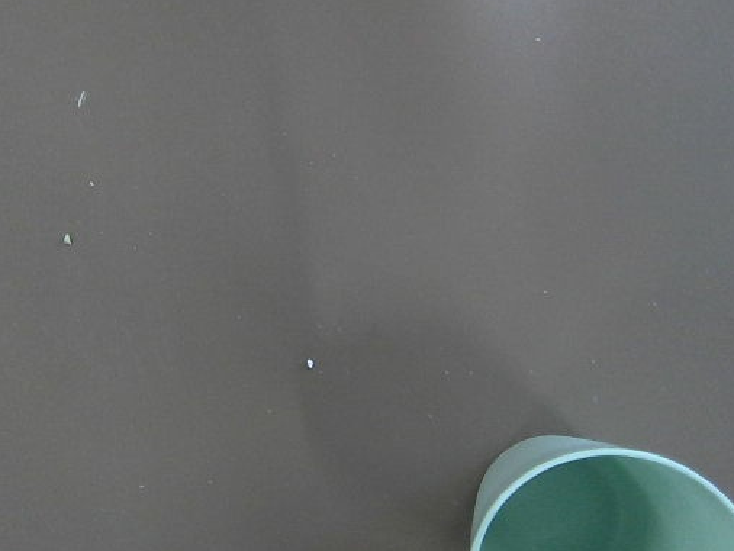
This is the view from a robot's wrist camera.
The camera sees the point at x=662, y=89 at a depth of 25.9 cm.
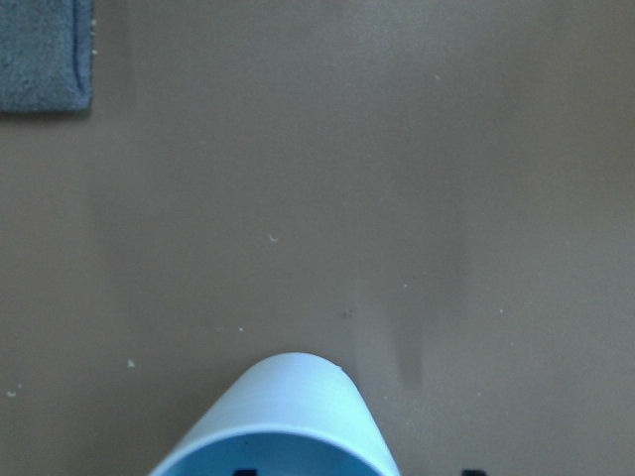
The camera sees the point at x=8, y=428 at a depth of 19.7 cm.
